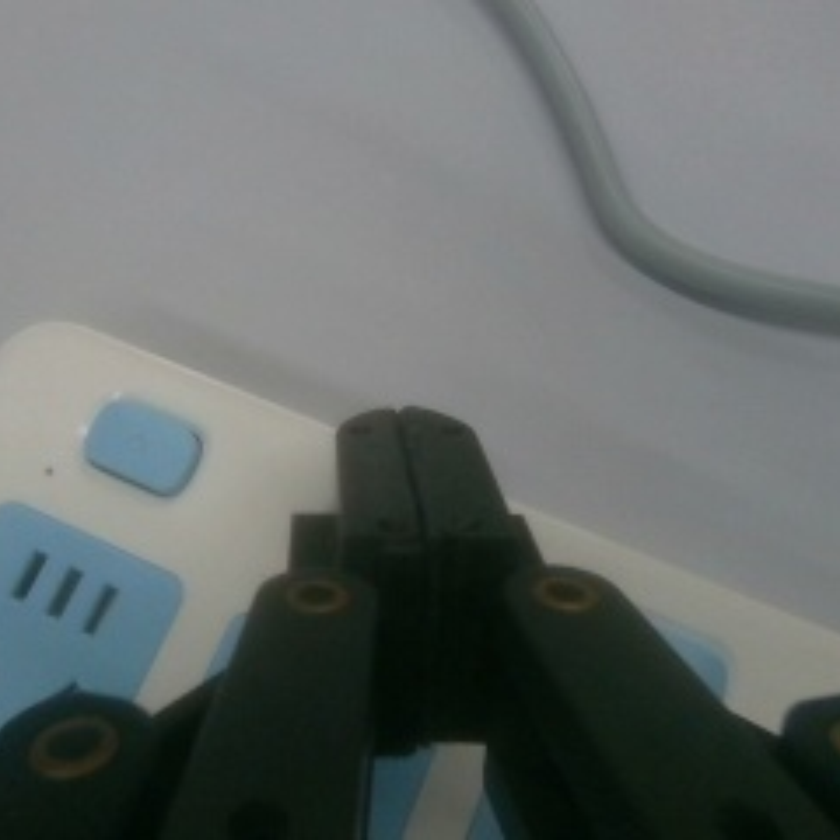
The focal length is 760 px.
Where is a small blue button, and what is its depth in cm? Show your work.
Location: (145, 446)
Edges: (92, 422), (194, 468)
Size in pixels = sqrt((194 - 92)^2 + (468 - 422)^2) = 112 px
True size: about 1.9 cm
Distance from the camera = focal length * true size / size in pixels = 760 * 1.9 / 112 = 12.9 cm
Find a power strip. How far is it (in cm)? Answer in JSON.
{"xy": [82, 547], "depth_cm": 11.7}
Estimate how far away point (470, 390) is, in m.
0.154
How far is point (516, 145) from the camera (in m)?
0.171
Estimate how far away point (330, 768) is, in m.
0.051
